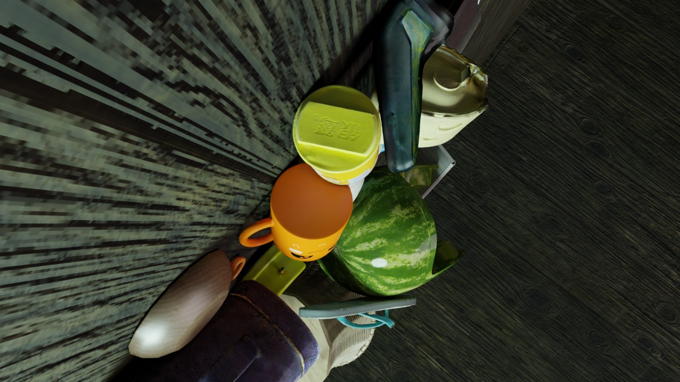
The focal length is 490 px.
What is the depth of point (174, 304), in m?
0.428
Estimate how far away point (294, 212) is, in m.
0.457
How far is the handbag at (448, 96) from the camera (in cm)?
50.6
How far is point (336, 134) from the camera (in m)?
0.377
